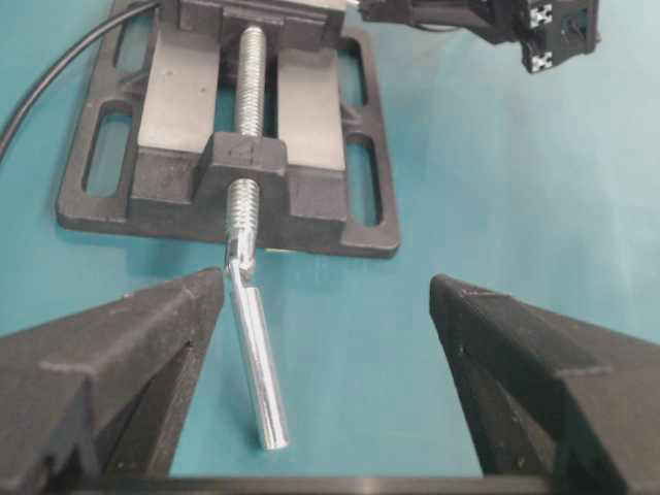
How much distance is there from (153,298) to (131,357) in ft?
0.092

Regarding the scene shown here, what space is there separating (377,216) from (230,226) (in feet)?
0.343

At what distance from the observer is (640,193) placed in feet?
1.363

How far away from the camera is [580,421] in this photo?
91mm

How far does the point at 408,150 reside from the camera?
0.390m

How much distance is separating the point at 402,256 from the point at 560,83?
0.224m

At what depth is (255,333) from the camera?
25.0 cm

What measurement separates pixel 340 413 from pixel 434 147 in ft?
0.612

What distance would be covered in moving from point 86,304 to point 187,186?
0.068 meters

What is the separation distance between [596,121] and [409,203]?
0.179 metres

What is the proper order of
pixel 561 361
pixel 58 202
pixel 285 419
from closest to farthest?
pixel 561 361
pixel 285 419
pixel 58 202

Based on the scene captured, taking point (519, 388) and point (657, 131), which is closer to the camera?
point (519, 388)

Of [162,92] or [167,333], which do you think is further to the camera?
[162,92]

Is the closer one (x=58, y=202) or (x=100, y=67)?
(x=58, y=202)

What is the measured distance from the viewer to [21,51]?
366 millimetres

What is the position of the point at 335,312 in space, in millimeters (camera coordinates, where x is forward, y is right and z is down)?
(308, 8, 33)

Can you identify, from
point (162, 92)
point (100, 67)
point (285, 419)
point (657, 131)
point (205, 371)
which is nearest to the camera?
point (285, 419)

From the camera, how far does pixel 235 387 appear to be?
27.3 cm

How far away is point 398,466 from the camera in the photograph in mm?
269

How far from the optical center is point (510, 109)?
17.27 inches

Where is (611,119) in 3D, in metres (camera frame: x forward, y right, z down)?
(0.459, 0.205, -0.087)

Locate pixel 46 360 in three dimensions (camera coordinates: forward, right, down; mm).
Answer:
(92, -38, 16)

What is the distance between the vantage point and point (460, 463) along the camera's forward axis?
276mm
